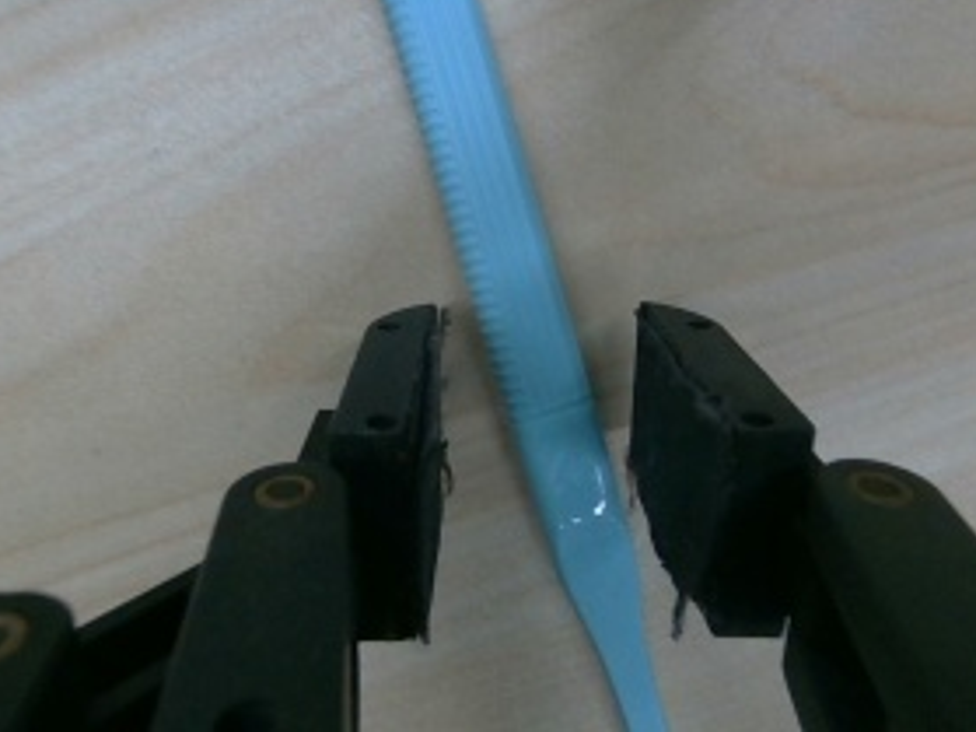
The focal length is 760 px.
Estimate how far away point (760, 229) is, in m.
0.11
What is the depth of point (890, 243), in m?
0.11
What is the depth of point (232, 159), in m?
0.11
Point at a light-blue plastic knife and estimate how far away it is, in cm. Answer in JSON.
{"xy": [501, 243], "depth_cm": 11.0}
